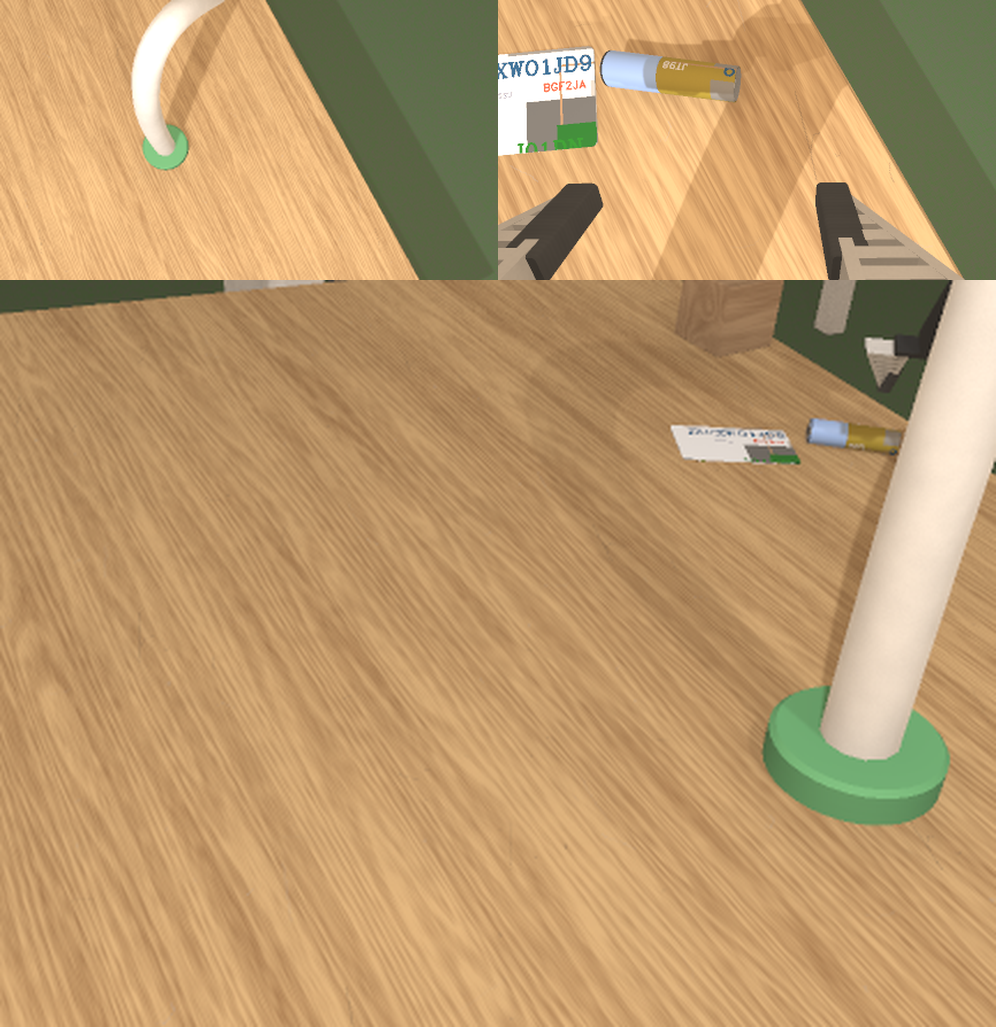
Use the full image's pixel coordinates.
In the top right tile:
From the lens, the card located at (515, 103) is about 18 centimetres away.
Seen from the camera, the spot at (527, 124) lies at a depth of 18 centimetres.
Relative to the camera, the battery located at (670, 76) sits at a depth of 15 centimetres.
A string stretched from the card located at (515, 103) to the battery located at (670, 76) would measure 9 centimetres.
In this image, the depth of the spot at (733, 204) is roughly 16 centimetres.
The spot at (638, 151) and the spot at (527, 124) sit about 6 centimetres from each other.
